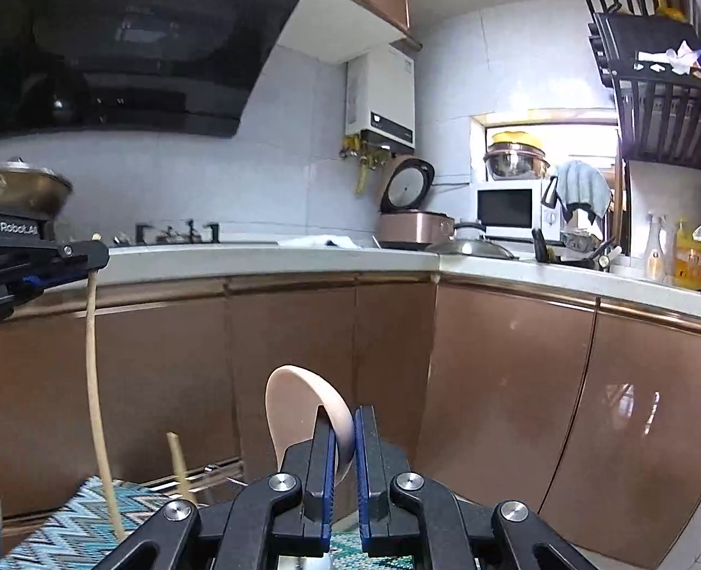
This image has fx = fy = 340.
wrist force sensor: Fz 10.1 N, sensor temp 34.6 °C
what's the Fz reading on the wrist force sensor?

The wrist force sensor reads an Fz of 10.1 N.

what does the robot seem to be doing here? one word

Grasping

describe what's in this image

A robot gripper holds a pale pink, rounded utensil in a kitchen with glossy brown cabinets, a light countertop, a microwave and a rice cooker.

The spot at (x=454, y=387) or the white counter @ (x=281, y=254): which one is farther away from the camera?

spot at (x=454, y=387)

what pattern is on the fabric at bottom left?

Zigzag stripes

